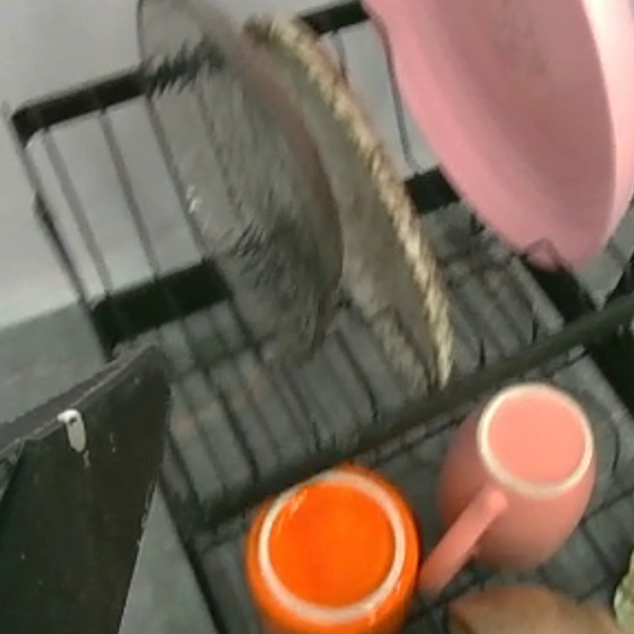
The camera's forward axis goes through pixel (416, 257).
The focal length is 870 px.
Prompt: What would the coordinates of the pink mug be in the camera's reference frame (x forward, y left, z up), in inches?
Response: [16.6, -2.0, -4.0]

